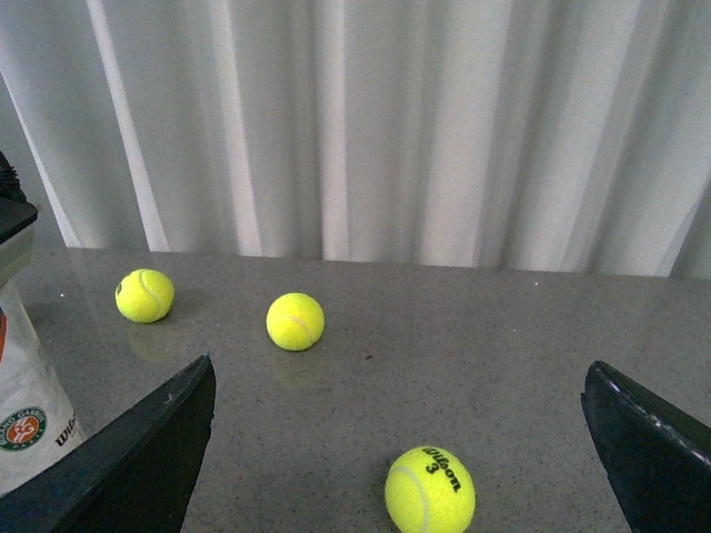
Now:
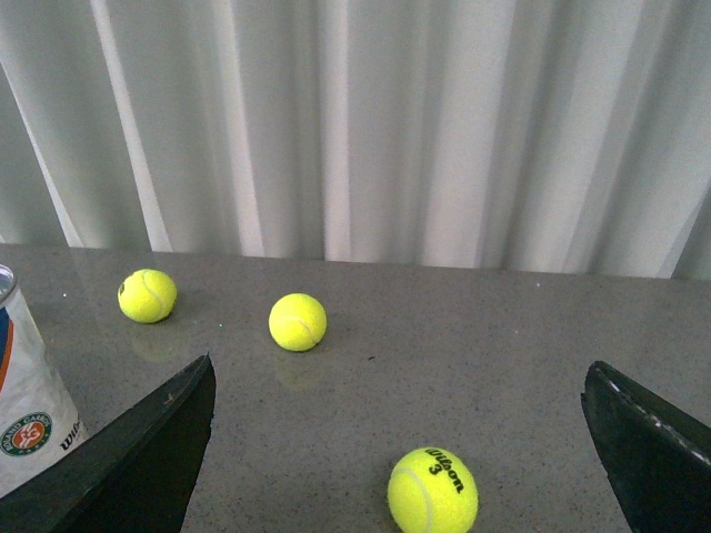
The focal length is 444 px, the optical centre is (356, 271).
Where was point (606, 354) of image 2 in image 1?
[603, 353]
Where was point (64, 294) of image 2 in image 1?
[62, 294]
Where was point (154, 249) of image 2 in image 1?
[152, 249]
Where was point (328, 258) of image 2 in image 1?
[326, 257]
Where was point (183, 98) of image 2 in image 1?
[181, 98]
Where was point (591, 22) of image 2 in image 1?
[588, 21]
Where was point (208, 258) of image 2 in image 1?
[206, 258]
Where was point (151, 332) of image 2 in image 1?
[149, 332]
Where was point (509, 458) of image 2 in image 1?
[507, 456]
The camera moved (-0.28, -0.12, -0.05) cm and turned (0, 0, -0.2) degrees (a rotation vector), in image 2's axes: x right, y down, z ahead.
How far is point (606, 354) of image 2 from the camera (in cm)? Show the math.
Same point in image 1: (603, 353)
Lens distortion: small
Without the rotation = (603, 353) rotated by (0, 0, 0.2) degrees = (603, 354)
Disparity in x = 603 − 606 = -3 px, too small to triangulate
Depth by eye ≈ 53.9 cm
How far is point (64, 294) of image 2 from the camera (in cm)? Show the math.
Same point in image 1: (62, 294)
Lens distortion: small
Without the rotation = (62, 294) rotated by (0, 0, 0.2) degrees = (62, 293)
Disparity in x = 62 − 64 = -2 px, too small to triangulate
Depth by eye ≈ 62.4 cm
